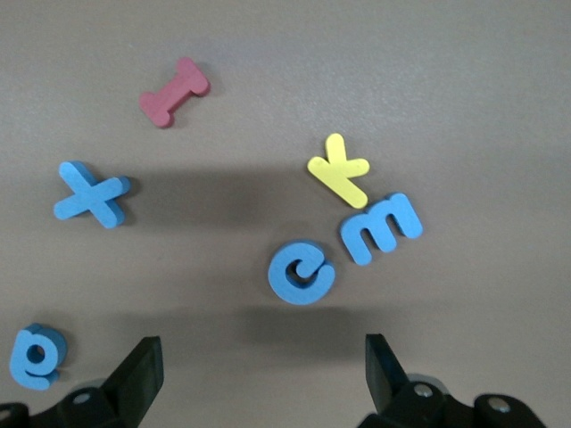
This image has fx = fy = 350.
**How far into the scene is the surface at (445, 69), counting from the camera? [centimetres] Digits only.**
15.8

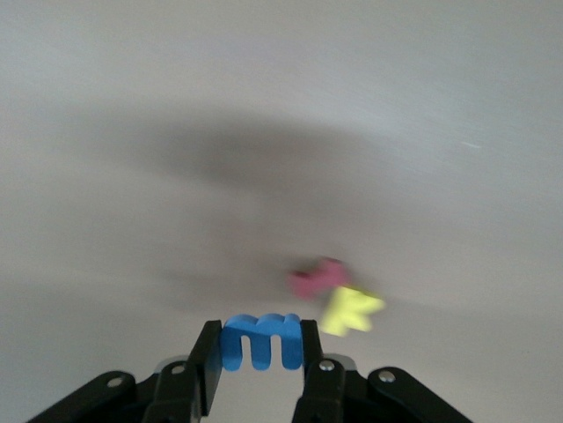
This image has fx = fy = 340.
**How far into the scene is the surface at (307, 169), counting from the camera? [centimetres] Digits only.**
19.3

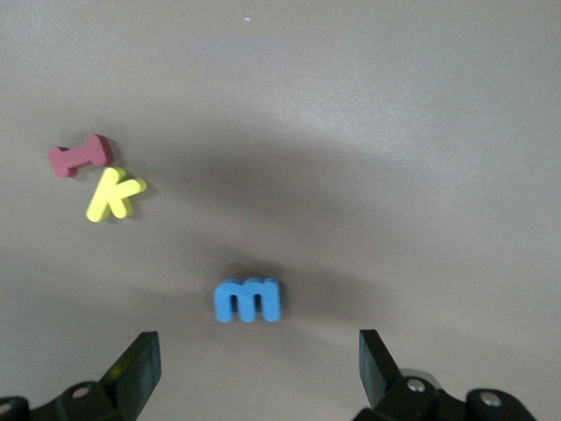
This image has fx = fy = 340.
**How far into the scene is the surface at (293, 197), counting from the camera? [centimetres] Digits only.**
18.3

